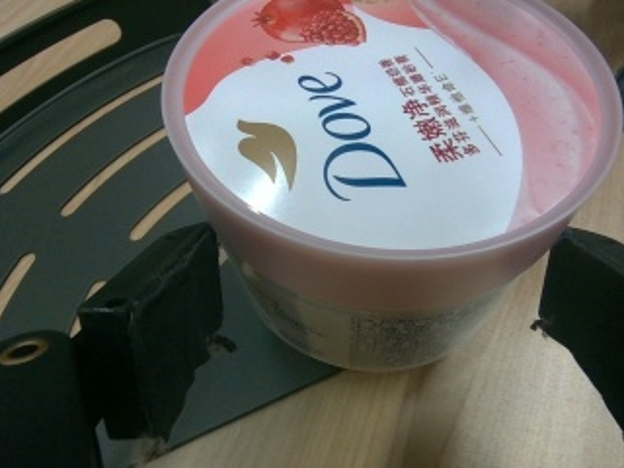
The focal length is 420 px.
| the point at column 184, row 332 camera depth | 8cm |
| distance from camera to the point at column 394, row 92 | 8cm |
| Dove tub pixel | column 389, row 166 |
